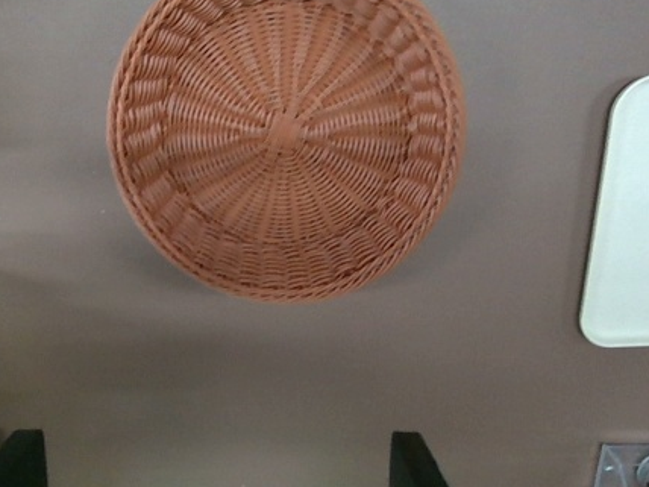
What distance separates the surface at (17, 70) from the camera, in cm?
50.1 cm
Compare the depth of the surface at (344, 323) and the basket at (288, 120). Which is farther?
The surface at (344, 323)
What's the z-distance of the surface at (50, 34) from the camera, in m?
0.493 m
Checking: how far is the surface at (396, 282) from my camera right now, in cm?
59.4 cm
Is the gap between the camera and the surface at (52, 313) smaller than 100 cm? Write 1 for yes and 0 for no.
1
